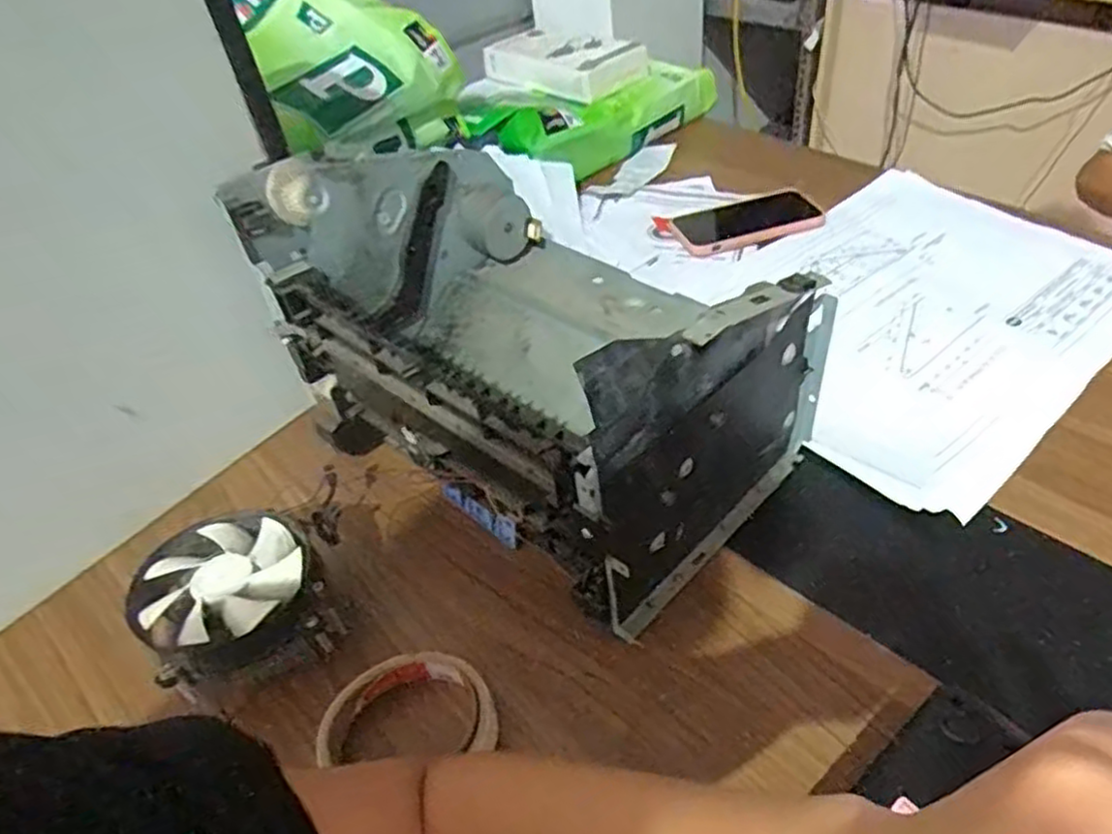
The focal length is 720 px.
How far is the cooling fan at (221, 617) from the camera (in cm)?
41.7
